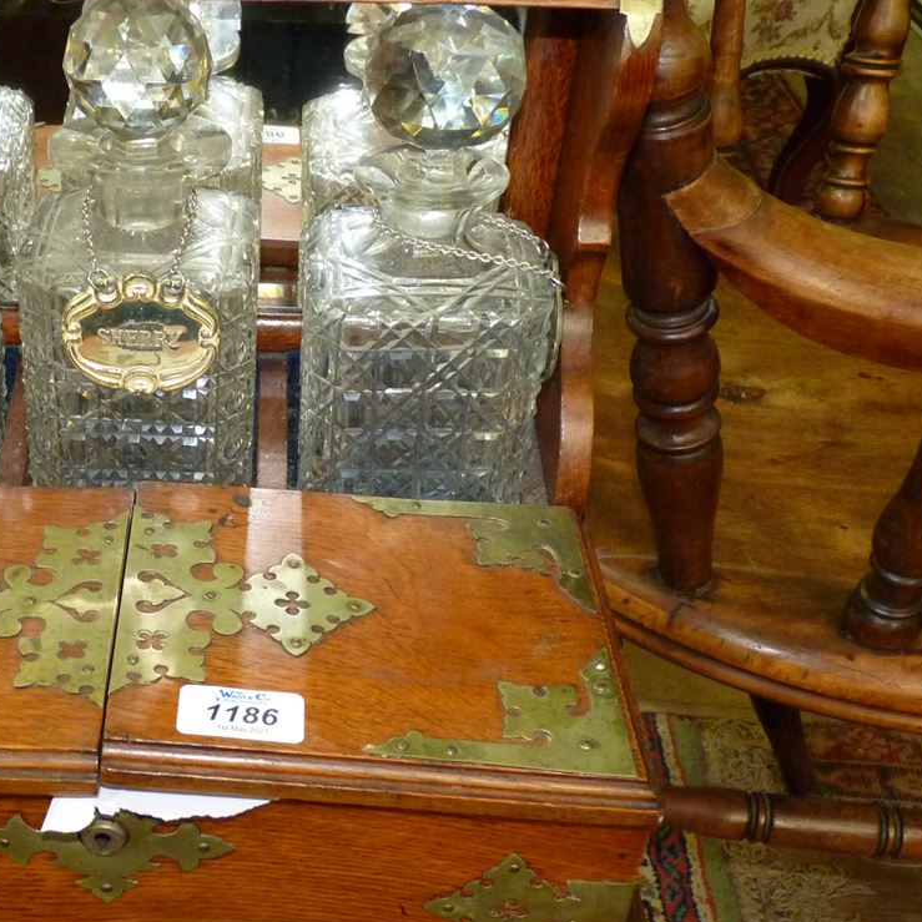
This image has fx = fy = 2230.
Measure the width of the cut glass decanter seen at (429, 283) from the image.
~97 mm
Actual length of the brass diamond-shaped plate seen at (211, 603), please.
~91 mm
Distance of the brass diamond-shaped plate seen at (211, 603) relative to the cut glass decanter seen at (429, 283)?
~147 mm
